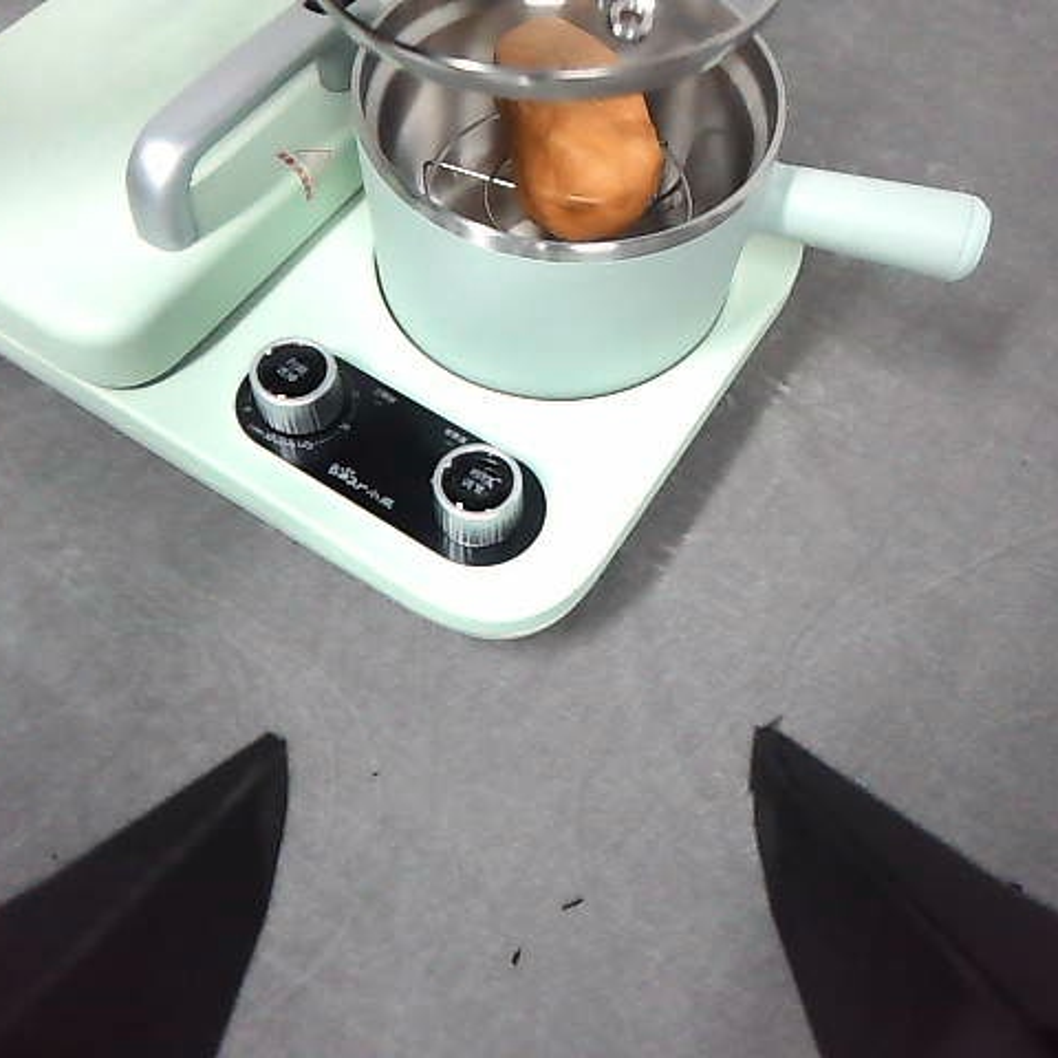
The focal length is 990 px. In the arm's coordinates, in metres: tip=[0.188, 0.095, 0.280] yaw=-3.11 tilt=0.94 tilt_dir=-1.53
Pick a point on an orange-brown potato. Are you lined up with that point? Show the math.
Orange-brown potato: pixel (578, 137)
Going straight down, the gripper lands at: (524, 1019)
Offset right in the picture ~ 0.018 m
Offset up in the picture ~ 0.267 m
Picture right, in the arm's axes = (cos(yaw), sin(yaw)) = (cos(-3.11), sin(-3.11)) = (-1.000, -0.032)
Picture up, in the arm's axes = (-sin(yaw), cos(yaw)) = (0.032, -1.000)
Move = offset right * picture right + offset up * picture up = 0.018 * (-1.000, -0.032) + 0.267 * (0.032, -1.000) = (-0.009, -0.268) m
New position = tip + move = (0.188, 0.095) + (-0.009, -0.268) = (0.179, -0.173) m
Length of the move = sqrt((-0.009)**2 + (-0.268)**2) = 0.268 m
Lined up (within 0.02 m)? 0.268 >= 0.02, so no
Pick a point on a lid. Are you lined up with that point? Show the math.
Lid: pixel (545, 40)
Going straight down, the gripper lands at: (524, 1019)
Offset right in the picture ~ 0.007 m
Offset up in the picture ~ 0.303 m
Picture right, in the arm's axes = (cos(yaw), sin(yaw)) = (cos(-3.11), sin(-3.11)) = (-1.000, -0.032)
Picture up, in the arm's axes = (-sin(yaw), cos(yaw)) = (0.032, -1.000)
Move = offset right * picture right + offset up * picture up = 0.007 * (-1.000, -0.032) + 0.303 * (0.032, -1.000) = (0.003, -0.303) m
New position = tip + move = (0.188, 0.095) + (0.003, -0.303) = (0.191, -0.208) m
Length of the move = sqrt(0.003**2 + (-0.303)**2) = 0.303 m
Lined up (within 0.02 m)? 0.303 >= 0.02, so no
